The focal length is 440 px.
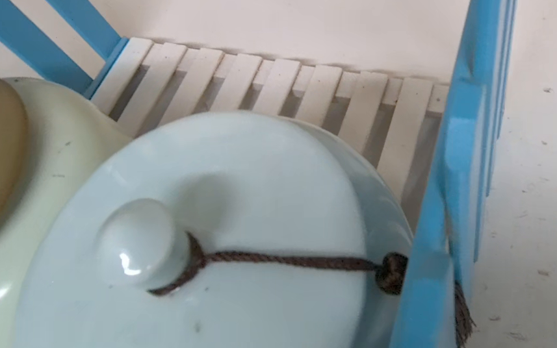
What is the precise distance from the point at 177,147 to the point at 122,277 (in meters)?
0.051

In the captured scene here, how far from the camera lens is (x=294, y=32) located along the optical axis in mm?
356

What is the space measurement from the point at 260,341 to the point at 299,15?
11.47 inches

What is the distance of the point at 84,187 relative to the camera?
0.573 feet

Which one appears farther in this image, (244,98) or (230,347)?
(244,98)

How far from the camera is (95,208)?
0.544 ft

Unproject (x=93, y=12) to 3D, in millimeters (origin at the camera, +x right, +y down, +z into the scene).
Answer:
(-134, -114, 374)

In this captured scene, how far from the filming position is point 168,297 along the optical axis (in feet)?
0.439

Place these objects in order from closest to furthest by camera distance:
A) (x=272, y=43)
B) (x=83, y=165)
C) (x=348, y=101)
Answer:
(x=83, y=165) → (x=348, y=101) → (x=272, y=43)

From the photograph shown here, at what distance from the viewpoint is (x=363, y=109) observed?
0.919ft

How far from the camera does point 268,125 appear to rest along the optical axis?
0.163m

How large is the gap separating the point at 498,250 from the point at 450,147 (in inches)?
6.18

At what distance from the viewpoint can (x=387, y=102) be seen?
27.9cm

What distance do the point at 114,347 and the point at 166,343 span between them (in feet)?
0.053

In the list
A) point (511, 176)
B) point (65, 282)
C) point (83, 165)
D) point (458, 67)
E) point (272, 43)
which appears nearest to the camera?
point (458, 67)

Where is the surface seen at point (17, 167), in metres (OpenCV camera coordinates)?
(-0.098, -0.002, 0.199)

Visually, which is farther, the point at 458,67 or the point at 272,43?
the point at 272,43

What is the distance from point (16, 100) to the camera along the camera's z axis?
22.1 cm

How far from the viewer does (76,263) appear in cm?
15.7

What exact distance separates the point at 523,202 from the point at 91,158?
0.712ft

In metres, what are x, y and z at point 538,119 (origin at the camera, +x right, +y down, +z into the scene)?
(0.162, -0.032, 0.245)
